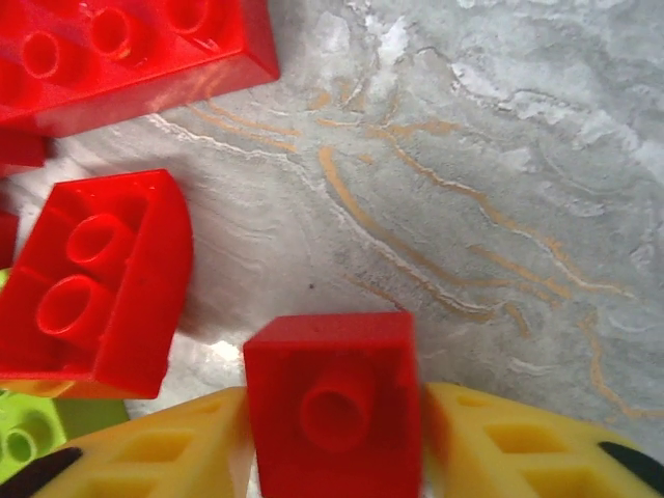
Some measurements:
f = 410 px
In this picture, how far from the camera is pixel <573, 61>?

8.0cm

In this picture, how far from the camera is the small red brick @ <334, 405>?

7.6cm

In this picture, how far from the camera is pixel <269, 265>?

9.8cm

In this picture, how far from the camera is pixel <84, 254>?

9.0cm

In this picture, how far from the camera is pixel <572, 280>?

8.4cm

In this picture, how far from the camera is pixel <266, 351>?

7.7cm

